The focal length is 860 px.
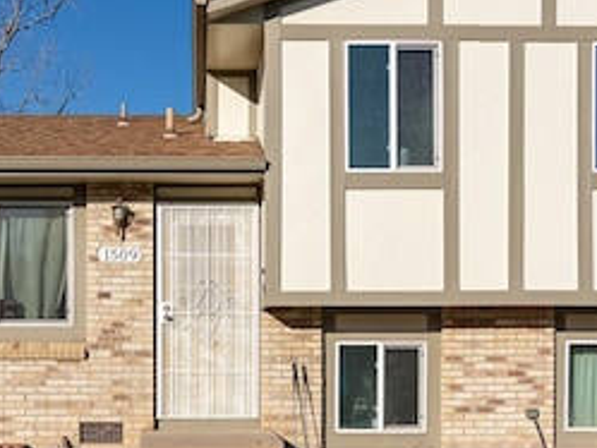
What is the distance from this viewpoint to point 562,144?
31.8ft

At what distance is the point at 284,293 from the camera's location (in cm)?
904

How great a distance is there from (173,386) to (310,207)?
2.43 meters

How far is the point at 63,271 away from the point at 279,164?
260 centimetres

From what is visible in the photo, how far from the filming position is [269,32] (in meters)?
9.30

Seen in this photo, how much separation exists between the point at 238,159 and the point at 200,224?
902 mm

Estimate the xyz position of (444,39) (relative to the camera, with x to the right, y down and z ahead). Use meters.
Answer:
(1.45, -1.88, 9.61)

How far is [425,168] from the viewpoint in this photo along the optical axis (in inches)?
371

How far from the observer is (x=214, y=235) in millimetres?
9578

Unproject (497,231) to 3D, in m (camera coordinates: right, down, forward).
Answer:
(2.00, 0.11, 9.50)

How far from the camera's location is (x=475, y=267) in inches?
372

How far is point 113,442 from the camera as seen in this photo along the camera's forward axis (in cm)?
896

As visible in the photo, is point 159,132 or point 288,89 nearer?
point 288,89

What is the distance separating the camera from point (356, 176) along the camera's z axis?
928 centimetres

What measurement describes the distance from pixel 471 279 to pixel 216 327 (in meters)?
2.69

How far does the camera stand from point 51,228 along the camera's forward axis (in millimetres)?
9190

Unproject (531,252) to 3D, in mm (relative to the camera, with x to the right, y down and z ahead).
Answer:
(2350, 332, 9572)

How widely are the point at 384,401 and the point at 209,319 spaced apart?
83.7 inches

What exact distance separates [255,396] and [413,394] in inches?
69.1
